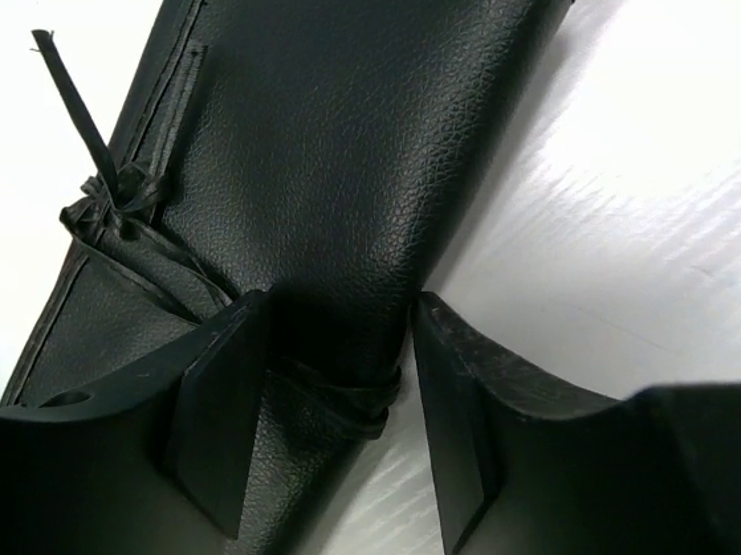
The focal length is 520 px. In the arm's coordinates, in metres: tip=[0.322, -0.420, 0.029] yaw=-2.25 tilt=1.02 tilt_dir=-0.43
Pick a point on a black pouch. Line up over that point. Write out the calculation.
Black pouch: at (357, 118)
Where the gripper would land: (339, 302)
Gap right in the image ≈ 0.011 m
Gap up in the image ≈ 0.049 m
Image right, in the arm's axes = (cos(yaw), sin(yaw)) = (cos(-2.25), sin(-2.25)) = (-0.628, -0.778)
Image up, in the arm's axes = (-sin(yaw), cos(yaw)) = (0.778, -0.628)
Move = gap right * image right + gap up * image up = 0.011 * (-0.628, -0.778) + 0.049 * (0.778, -0.628) = (0.031, -0.039) m
Target = tip + move = (0.322, -0.420) + (0.031, -0.039) = (0.353, -0.459) m
Length of the move = sqrt(0.031^2 + (-0.039)^2) = 0.050 m
Already lined up (within 0.02 m)? 0.050 >= 0.02, so no
